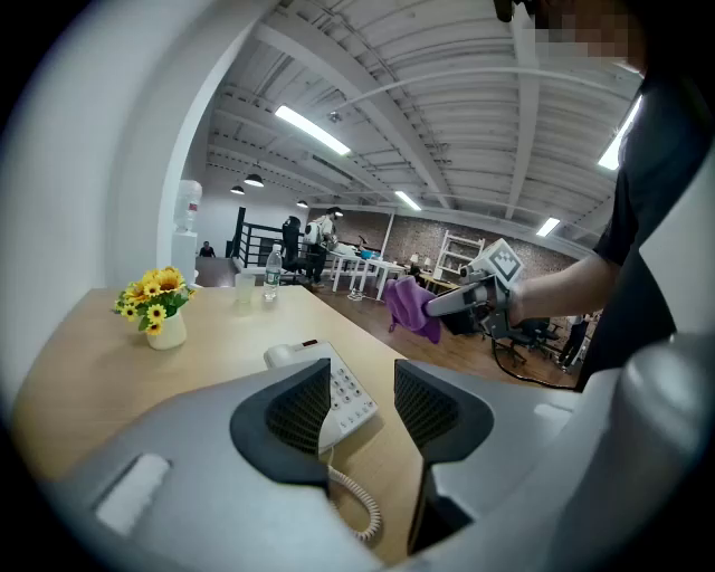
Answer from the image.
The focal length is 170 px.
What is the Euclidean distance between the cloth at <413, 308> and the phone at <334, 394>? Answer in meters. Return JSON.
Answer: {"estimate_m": 0.22}
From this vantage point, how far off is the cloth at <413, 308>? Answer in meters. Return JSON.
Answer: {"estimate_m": 0.25}
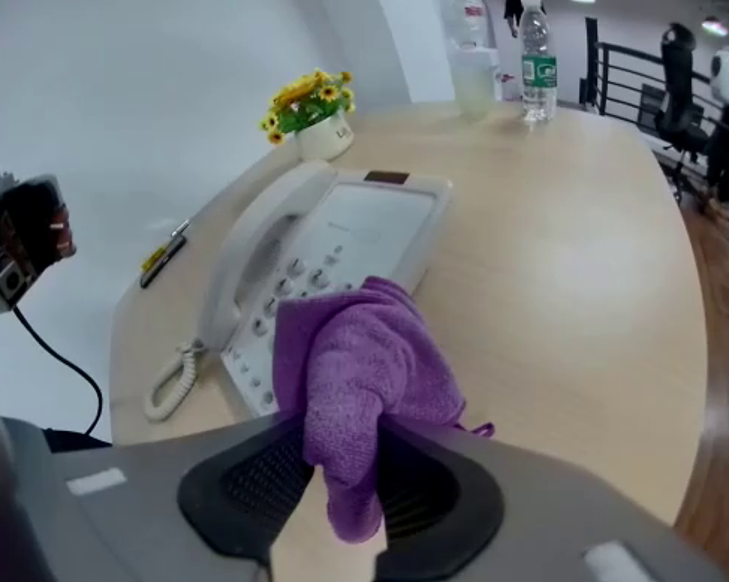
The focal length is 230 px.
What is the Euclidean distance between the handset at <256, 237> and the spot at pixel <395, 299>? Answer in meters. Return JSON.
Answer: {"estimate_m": 0.12}
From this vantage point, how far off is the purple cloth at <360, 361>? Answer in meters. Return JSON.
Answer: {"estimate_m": 0.09}
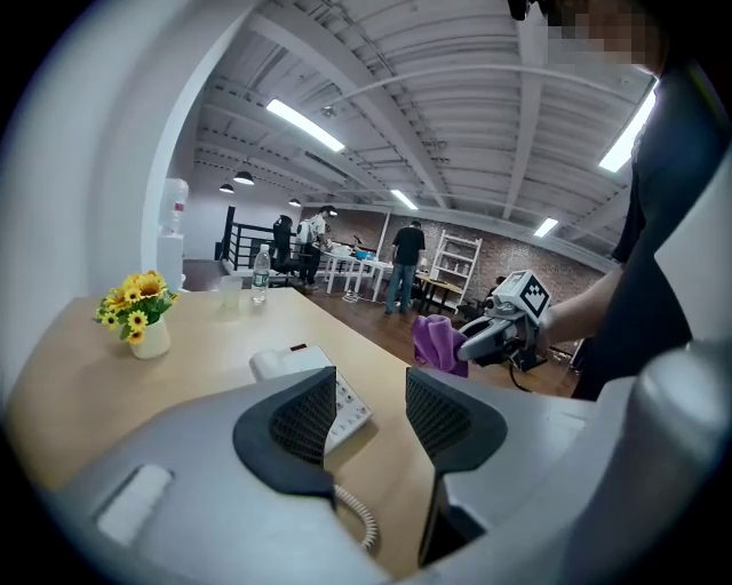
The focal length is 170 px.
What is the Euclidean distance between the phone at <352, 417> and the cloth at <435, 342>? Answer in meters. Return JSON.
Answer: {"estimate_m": 0.20}
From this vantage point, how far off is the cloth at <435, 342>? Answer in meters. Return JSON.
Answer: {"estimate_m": 0.24}
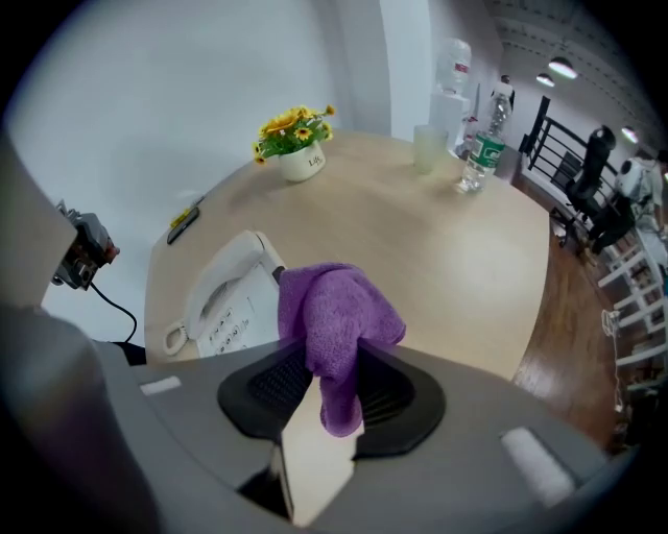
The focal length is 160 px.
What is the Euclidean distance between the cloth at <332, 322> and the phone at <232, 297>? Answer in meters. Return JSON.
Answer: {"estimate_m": 0.17}
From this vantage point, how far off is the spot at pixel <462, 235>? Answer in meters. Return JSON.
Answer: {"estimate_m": 0.22}
